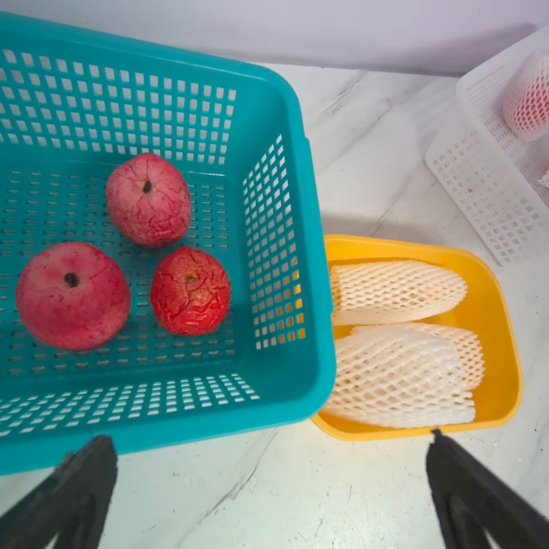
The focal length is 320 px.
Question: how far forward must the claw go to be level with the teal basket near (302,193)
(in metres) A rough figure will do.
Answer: 0.18 metres.

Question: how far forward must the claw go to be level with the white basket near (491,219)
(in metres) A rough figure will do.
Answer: 0.33 metres.

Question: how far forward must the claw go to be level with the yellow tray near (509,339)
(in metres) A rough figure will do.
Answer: 0.20 metres.

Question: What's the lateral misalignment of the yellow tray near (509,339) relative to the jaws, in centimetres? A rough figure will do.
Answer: Right 24 centimetres.

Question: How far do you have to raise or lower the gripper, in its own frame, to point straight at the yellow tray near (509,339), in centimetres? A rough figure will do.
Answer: Down 11 centimetres.

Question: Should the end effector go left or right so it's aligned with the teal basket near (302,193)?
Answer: Right.

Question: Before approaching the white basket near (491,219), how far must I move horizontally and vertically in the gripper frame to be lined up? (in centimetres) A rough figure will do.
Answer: Right 27 centimetres / down 3 centimetres.

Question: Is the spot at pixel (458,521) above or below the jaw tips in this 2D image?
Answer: Below.

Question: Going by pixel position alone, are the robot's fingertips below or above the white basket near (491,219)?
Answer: Below.

